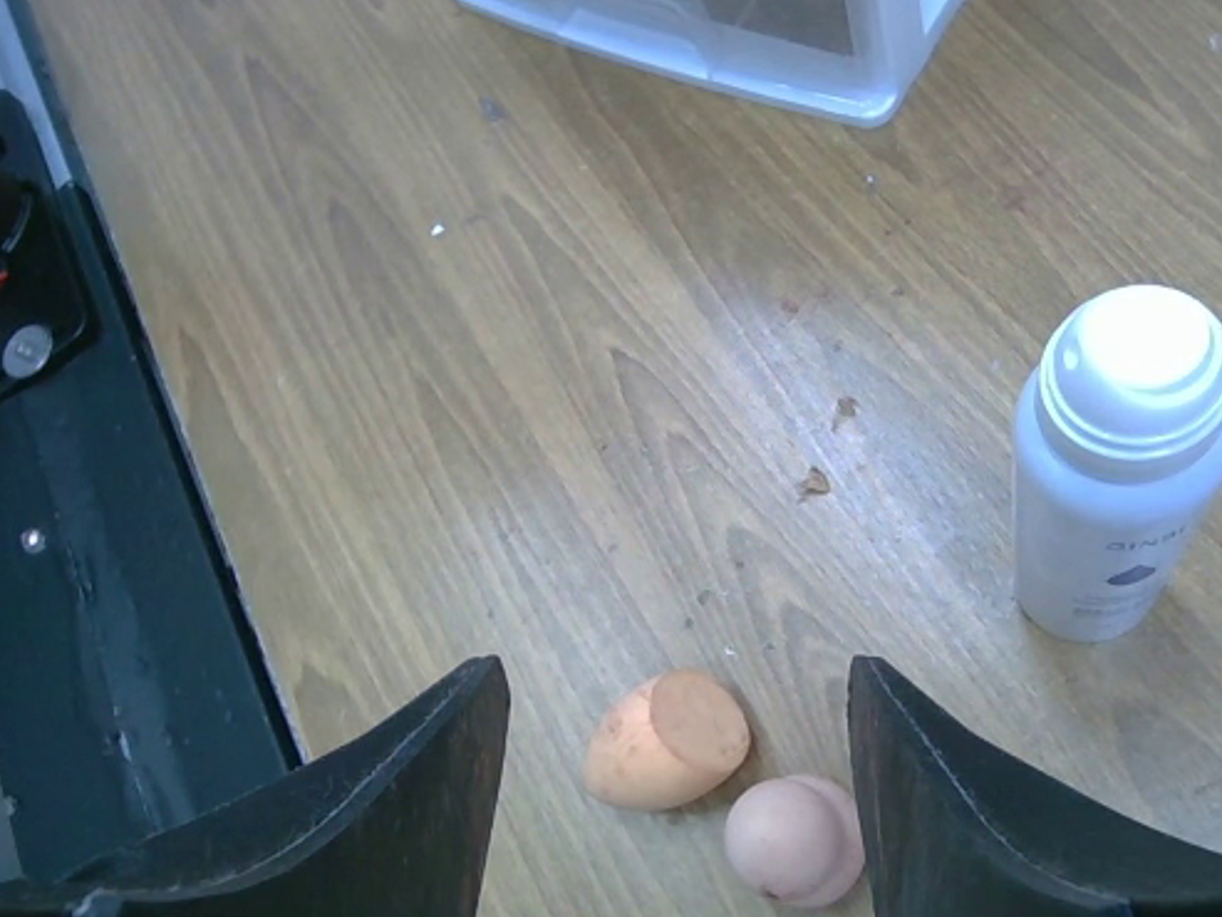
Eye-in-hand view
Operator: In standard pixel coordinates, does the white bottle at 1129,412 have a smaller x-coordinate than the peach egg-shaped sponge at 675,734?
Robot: no
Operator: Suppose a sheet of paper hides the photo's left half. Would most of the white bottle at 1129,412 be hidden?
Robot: no
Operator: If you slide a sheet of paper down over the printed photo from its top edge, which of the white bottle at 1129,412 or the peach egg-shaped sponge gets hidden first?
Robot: the white bottle
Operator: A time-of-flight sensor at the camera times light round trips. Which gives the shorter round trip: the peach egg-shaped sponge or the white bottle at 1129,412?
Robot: the white bottle
